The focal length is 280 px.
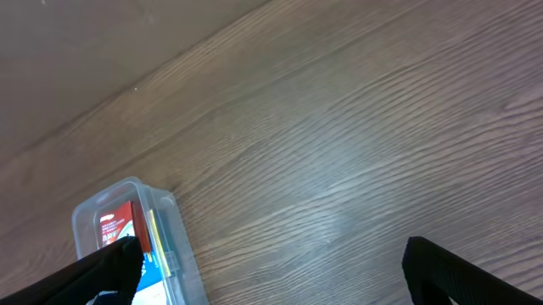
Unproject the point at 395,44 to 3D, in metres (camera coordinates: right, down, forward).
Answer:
(0.205, -0.173, 0.442)

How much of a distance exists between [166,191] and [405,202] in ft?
1.302

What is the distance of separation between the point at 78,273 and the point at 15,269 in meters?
0.732

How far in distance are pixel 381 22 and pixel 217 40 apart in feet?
1.003

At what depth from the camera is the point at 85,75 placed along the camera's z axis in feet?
1.773

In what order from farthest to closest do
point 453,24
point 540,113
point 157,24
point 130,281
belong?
point 157,24, point 453,24, point 540,113, point 130,281

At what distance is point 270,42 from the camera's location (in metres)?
0.512

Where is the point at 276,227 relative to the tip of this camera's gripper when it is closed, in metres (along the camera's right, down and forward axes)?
(0.011, 0.085, 0.338)

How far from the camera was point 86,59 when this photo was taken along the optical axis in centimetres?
51.2

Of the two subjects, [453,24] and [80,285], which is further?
[453,24]

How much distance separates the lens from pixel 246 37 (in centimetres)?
53.0

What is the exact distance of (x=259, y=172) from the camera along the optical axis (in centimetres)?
46.2

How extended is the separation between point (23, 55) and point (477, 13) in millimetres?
738

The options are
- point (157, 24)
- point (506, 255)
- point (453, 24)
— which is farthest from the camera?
point (157, 24)

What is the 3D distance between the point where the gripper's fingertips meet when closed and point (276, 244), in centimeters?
35.0

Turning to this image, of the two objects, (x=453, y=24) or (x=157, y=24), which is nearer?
(x=453, y=24)

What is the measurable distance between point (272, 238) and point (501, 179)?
12.82 inches

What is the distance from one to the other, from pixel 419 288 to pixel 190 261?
441 mm

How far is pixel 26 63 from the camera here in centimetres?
47.9

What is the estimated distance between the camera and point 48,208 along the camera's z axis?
58.3cm

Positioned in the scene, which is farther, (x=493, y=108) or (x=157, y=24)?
(x=157, y=24)

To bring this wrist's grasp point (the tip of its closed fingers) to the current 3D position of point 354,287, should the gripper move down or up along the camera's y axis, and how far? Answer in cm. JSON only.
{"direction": "down", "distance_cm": 15.6}

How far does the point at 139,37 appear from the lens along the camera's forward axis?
20.15 inches

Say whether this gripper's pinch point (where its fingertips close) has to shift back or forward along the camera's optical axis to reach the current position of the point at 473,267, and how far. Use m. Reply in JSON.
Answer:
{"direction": "back", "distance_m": 0.027}

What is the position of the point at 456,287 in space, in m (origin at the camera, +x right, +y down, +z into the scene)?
(0.047, 0.034, 0.068)

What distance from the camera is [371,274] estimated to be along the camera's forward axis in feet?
1.247

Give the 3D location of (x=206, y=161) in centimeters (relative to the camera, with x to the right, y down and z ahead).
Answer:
(-11.2, 1.8, 49.6)
